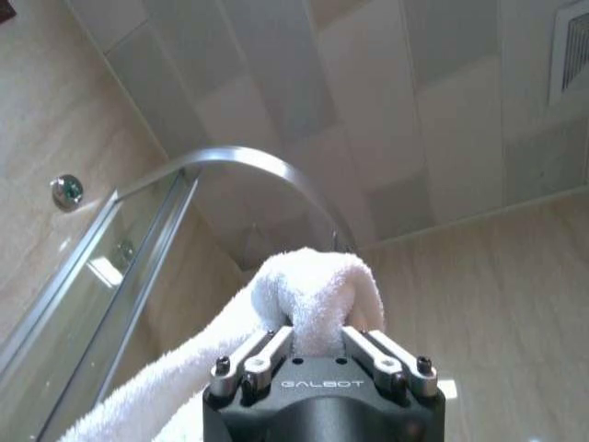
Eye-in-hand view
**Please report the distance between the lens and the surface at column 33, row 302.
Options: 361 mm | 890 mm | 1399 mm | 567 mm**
890 mm

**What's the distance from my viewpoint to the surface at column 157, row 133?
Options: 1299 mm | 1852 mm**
1299 mm

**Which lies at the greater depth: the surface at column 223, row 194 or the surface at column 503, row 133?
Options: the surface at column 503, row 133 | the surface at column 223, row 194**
the surface at column 223, row 194

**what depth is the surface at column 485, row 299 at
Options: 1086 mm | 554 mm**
1086 mm

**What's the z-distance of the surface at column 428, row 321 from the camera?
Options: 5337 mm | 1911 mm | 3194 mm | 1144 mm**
1144 mm

